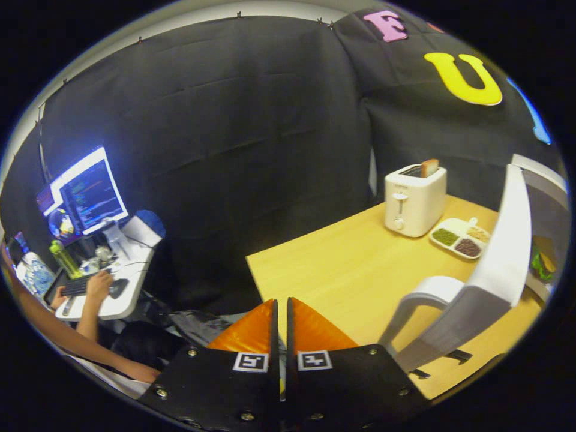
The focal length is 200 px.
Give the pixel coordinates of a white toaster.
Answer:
[414,201]

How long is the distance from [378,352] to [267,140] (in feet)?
2.649

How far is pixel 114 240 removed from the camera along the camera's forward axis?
53.0 cm

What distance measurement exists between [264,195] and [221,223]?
22.9 centimetres

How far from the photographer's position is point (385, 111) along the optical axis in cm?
76.3

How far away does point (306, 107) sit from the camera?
2.377 ft

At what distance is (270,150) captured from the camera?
0.759m

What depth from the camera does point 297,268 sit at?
0.455 metres

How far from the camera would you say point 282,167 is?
79.6cm

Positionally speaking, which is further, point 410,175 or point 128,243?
point 128,243

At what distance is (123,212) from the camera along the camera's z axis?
603 mm

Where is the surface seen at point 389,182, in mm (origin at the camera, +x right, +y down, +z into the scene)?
(251, -99, 437)

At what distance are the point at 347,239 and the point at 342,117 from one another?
0.661 metres

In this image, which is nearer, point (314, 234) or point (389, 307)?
point (389, 307)

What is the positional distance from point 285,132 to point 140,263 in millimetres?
832

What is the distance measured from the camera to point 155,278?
79.6 cm

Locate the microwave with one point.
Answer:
(544, 239)

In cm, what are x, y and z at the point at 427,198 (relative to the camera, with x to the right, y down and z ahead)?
(32.8, -5.0, 37.7)

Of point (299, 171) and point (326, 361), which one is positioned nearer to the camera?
point (326, 361)

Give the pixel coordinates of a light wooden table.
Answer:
(350, 270)
